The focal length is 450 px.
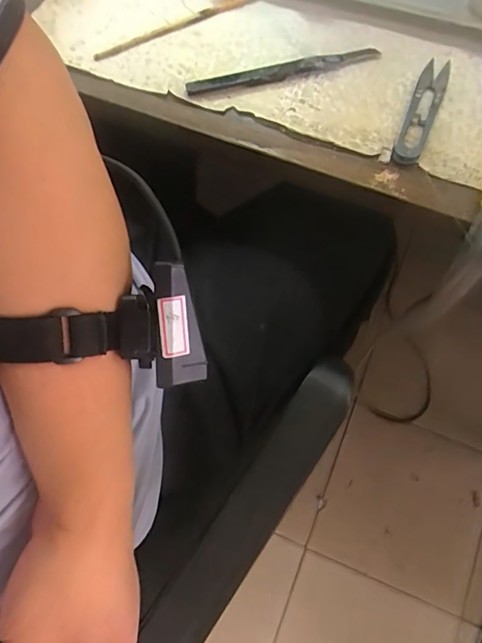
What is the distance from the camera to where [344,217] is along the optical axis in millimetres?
462

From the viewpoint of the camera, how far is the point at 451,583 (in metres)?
0.851

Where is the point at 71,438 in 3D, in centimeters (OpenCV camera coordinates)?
(-8.7, 6.0, 23.0)

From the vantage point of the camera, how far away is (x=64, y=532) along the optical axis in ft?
0.779

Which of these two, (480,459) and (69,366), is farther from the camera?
(480,459)

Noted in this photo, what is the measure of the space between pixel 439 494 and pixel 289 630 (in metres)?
0.391

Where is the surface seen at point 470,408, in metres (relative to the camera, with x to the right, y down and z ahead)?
(0.484, 0.184, 0.952)

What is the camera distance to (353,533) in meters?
0.894

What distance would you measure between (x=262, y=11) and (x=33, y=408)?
0.376 m

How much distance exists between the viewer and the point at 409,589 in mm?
852

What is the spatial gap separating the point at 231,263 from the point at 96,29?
0.235 metres

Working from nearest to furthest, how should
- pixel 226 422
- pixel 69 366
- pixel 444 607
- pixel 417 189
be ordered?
pixel 69 366 < pixel 417 189 < pixel 226 422 < pixel 444 607

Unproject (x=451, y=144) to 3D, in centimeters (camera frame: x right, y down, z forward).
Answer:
(16.4, -13.8, 35.2)

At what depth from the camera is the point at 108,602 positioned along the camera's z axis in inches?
9.70

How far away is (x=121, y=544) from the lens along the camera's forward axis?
253mm

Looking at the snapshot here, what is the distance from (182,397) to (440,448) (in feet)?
2.421

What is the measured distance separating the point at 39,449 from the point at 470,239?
0.318m

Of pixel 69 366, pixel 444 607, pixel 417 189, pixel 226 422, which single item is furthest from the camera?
pixel 444 607

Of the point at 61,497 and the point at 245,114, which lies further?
the point at 245,114

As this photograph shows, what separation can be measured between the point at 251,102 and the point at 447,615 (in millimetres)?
933

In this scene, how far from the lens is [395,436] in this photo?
36.87 inches

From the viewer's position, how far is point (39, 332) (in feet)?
0.724

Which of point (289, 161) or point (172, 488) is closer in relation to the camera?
point (289, 161)
